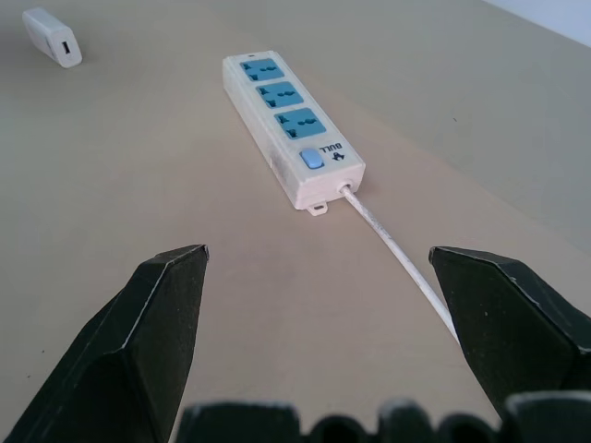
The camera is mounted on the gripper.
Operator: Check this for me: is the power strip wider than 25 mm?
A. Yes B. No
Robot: A.
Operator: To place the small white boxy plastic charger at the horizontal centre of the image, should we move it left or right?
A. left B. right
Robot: B.
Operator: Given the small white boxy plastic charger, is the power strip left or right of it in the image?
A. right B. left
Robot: A.
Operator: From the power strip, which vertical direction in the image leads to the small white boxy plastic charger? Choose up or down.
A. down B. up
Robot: B.
